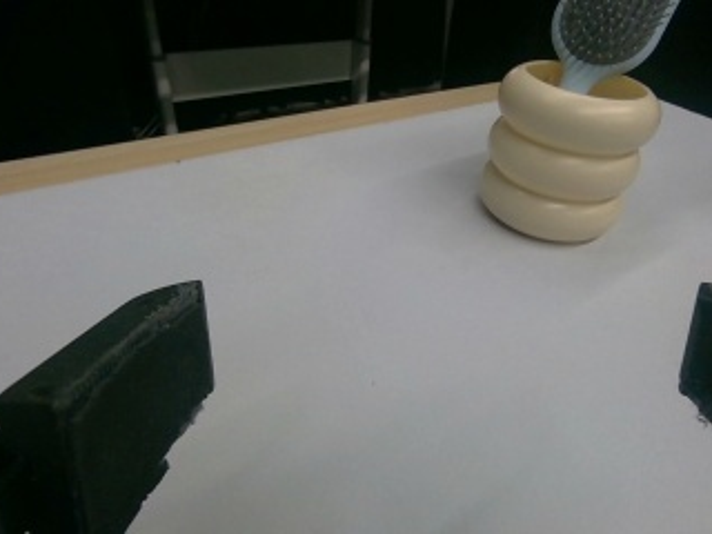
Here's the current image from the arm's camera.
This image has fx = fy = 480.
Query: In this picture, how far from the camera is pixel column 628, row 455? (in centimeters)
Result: 20.1 centimeters
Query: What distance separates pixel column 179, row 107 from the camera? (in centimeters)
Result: 165.3 centimeters
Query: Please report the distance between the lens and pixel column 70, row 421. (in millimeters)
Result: 56 millimeters
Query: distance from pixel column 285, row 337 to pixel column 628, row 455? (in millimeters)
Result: 168 millimeters
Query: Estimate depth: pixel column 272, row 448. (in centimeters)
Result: 19.9 centimeters
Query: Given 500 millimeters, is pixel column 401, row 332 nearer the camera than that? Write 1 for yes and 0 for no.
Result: 1
